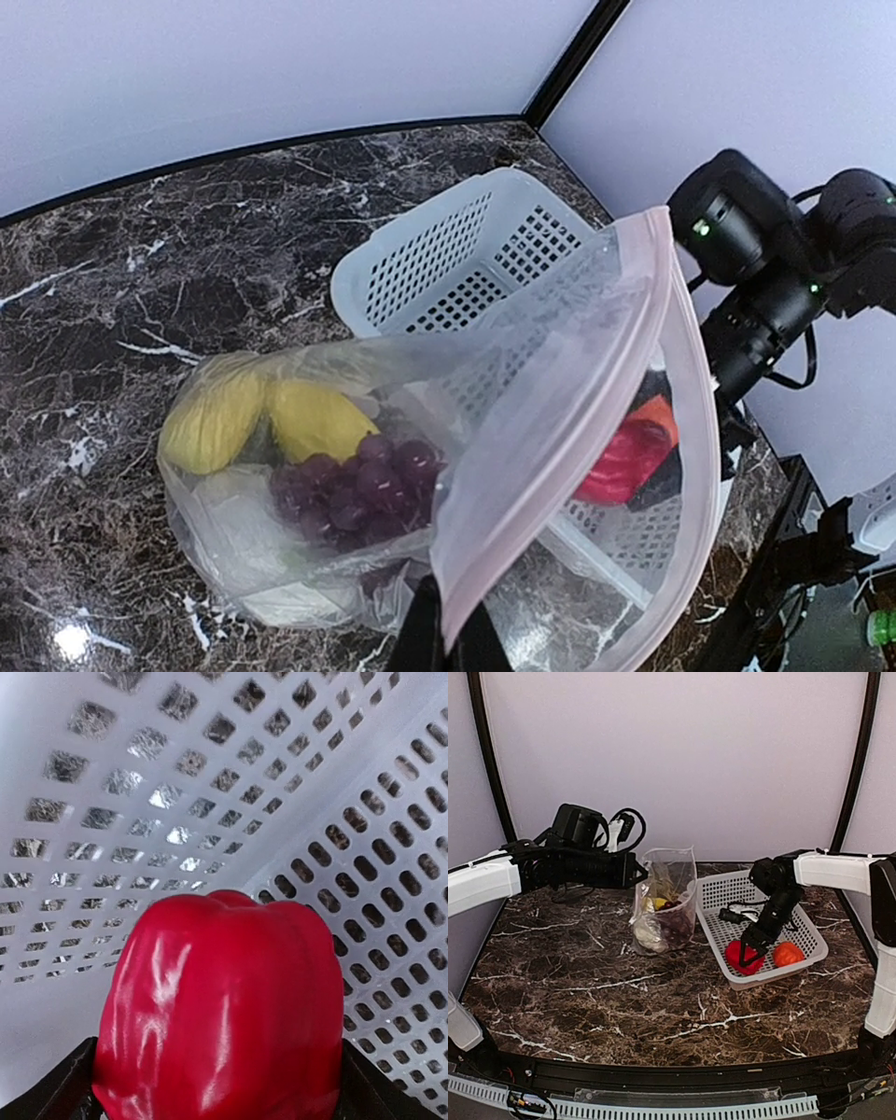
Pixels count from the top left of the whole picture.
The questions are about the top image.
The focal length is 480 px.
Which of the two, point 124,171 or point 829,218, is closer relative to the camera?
point 829,218

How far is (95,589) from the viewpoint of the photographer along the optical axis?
0.235 metres

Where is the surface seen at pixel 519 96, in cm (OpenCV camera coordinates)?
(13.7, -39.8, 72.0)

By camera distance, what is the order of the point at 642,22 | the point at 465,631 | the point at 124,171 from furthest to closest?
the point at 642,22 → the point at 124,171 → the point at 465,631

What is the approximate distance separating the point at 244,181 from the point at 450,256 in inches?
8.84

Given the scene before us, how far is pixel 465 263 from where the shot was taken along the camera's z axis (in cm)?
48.1

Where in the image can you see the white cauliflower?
(259, 537)

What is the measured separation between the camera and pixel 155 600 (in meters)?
0.250

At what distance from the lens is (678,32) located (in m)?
0.540

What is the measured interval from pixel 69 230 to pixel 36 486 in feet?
0.758

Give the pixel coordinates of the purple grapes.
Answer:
[358, 483]

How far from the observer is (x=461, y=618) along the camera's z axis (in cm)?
7.3

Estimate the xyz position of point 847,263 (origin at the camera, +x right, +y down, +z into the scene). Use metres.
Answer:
(0.229, -0.041, 0.196)

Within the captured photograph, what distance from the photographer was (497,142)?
654 millimetres

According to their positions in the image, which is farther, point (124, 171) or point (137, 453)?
point (124, 171)

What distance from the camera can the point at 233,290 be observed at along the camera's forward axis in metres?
0.384

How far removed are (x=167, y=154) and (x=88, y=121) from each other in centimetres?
10.2

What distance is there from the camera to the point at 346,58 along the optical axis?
462 mm

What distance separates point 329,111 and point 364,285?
31.0cm
